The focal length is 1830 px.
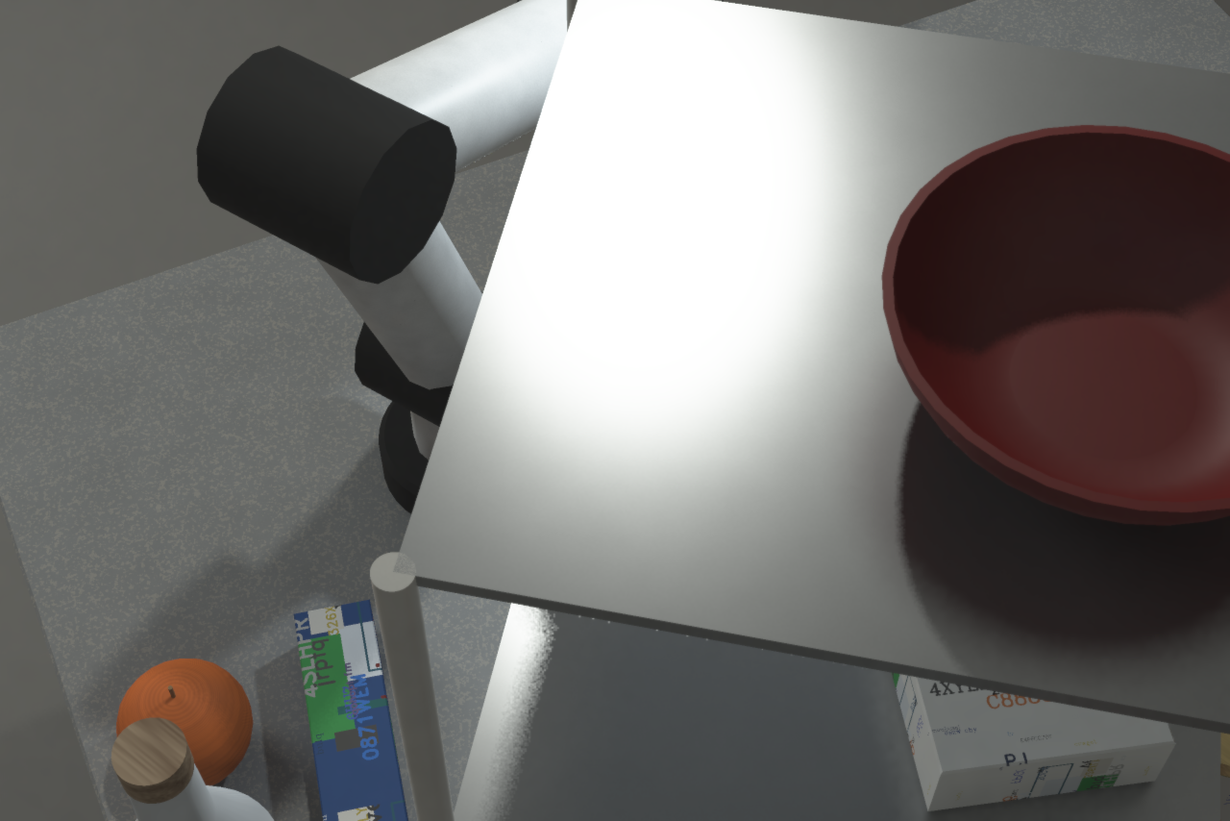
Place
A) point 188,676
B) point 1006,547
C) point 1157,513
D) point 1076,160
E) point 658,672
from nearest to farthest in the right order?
point 1157,513, point 1006,547, point 1076,160, point 658,672, point 188,676

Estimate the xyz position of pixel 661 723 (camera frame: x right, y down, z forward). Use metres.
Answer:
(0.017, 0.113, 0.659)

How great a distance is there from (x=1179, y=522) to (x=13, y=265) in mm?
2011

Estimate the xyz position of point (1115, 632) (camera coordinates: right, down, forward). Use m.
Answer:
(0.129, 0.057, 0.470)

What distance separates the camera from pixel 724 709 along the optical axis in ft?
2.17

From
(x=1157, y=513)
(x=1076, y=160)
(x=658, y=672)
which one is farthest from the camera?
(x=658, y=672)

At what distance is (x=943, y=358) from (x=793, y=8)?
2109 mm

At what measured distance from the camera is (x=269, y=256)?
50.79 inches

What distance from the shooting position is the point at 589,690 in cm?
66.7

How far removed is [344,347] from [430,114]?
15.16 inches

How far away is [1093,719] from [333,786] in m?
0.51

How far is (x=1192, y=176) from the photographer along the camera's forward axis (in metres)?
0.52

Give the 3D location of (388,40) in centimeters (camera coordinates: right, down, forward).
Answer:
(-30.9, -50.4, 249.6)

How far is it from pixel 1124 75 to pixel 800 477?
0.641 feet

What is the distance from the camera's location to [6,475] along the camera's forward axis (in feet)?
3.86

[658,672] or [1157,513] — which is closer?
[1157,513]

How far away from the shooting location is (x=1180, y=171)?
525mm

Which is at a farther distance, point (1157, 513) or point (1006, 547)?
point (1006, 547)

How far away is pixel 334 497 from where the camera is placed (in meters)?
1.17

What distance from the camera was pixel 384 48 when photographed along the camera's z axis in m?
2.49

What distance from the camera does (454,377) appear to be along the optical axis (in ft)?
3.44

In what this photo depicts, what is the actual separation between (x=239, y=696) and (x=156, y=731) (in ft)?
0.95

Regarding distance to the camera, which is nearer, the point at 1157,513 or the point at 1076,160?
the point at 1157,513
